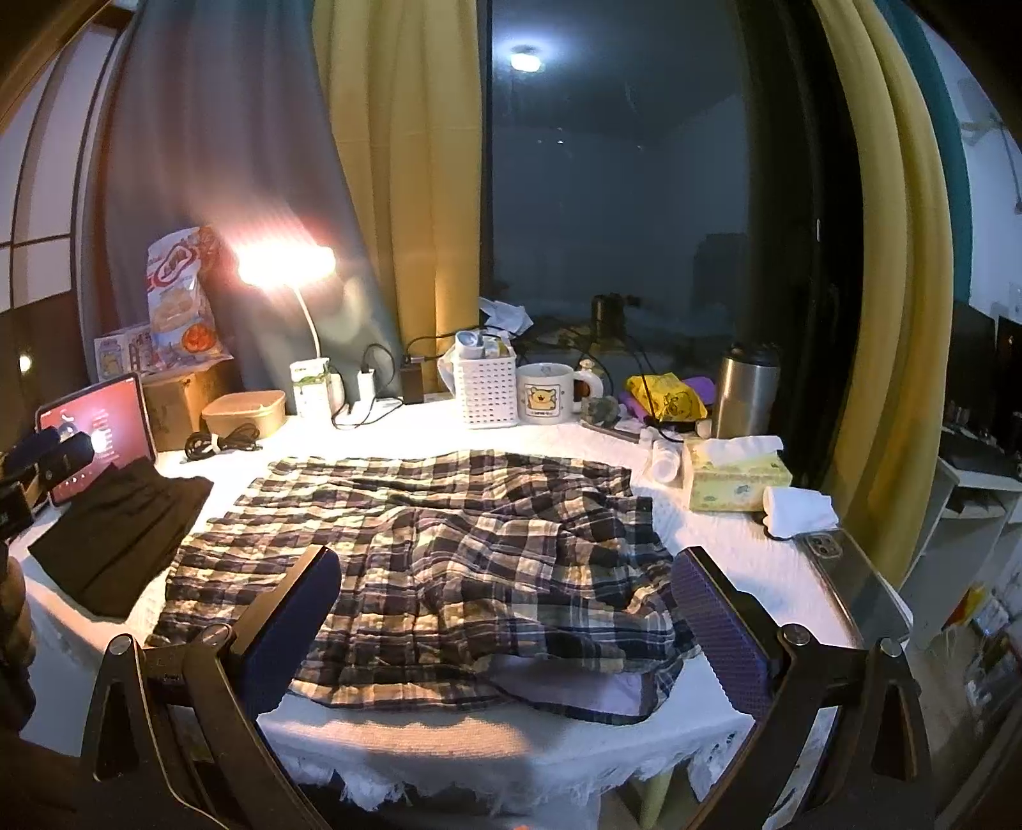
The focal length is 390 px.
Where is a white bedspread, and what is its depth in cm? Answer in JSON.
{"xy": [519, 756], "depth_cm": 18.2}
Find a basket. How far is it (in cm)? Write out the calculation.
Pixel: (487, 382)
Edge pixels: (484, 358), (491, 427)
Size in pixels = √((491 - 484)² + (427 - 358)²) = 69 px
Actual size ≈ 11.3 cm
Depth = focal length × actual size / size in pixels = 390 × 11.3 / 69 = 63.9 cm
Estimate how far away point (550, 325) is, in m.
0.836
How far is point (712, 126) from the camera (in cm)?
69.9
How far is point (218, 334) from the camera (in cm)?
61.7
